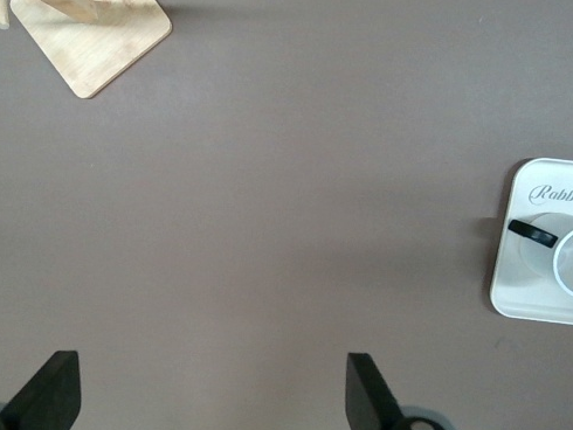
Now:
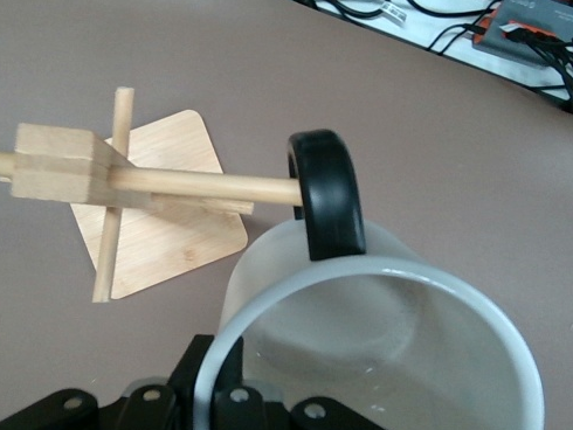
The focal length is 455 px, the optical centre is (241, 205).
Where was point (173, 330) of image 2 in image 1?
[136, 111]
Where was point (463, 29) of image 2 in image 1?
out of view
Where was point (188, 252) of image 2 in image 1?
[127, 46]
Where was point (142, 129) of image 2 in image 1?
out of view
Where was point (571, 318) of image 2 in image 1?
[478, 13]
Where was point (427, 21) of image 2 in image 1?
out of view
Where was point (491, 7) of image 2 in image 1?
out of view
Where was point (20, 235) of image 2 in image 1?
[5, 70]
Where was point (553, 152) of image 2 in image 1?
out of view
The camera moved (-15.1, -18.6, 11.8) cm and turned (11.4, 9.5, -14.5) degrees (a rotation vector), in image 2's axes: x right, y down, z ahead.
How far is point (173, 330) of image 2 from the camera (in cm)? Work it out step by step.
Match in image 1: (136, 111)
Lens distortion: small
Without the rotation = (136, 111) rotated by (-11.4, -9.5, 14.5) degrees = (74, 166)
Parallax in y = 166 - 330 = -164 px
Pixels from centre = 166 - 205 = -39 px
Depth = (focal length * move down - pixels from centre * move ahead) / parallax = (455 * (-18.6) - (-39) * 11.8) / (-164) = (-8463 - (-460.2)) / (-164) = -8002.8 / (-164) = 48.8 cm
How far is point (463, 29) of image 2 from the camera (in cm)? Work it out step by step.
Match in image 1: out of view, so can't triangulate
Depth ~ 53.3 cm
